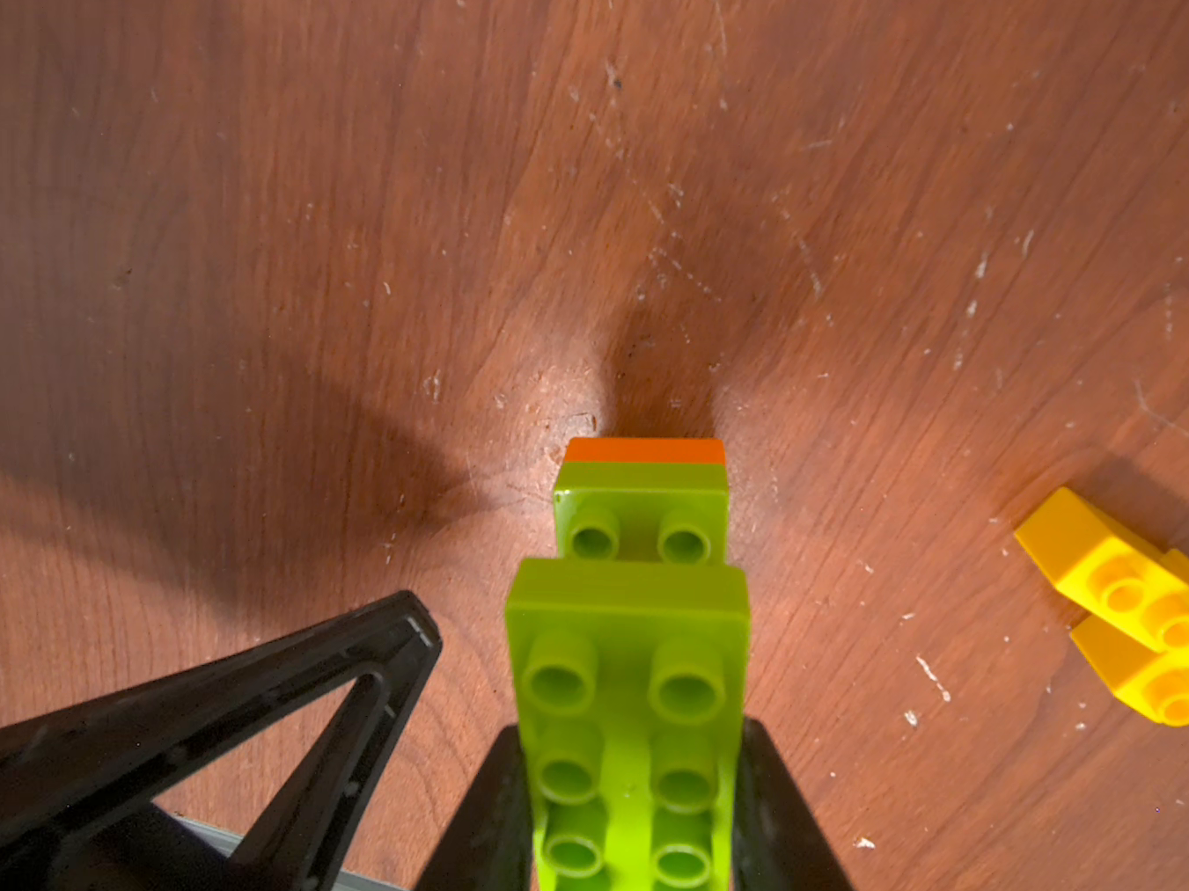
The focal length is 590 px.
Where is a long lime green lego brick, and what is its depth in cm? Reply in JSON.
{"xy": [652, 617], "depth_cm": 7.5}
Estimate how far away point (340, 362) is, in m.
0.141
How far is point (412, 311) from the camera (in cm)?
13.5
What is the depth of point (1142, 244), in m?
0.118
